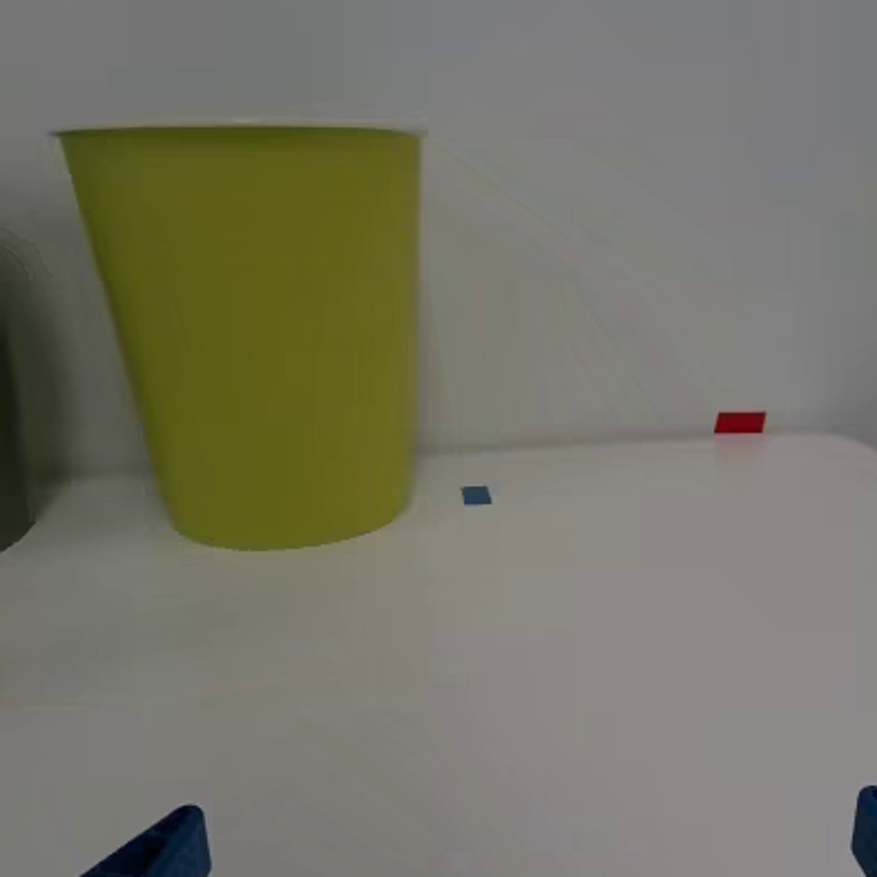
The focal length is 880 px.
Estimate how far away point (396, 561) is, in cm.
50.3
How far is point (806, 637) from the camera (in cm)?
42.2
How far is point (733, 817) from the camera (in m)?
0.31
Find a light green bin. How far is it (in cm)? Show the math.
Pixel: (257, 342)
Opposite edges: (239, 126), (239, 550)
Span in pixels = 550 − 126 = 424 px
Real span ≈ 22.9 cm
Depth = focal length × real span ÷ span in pixels = 880 × 22.9 ÷ 424 = 47.5 cm
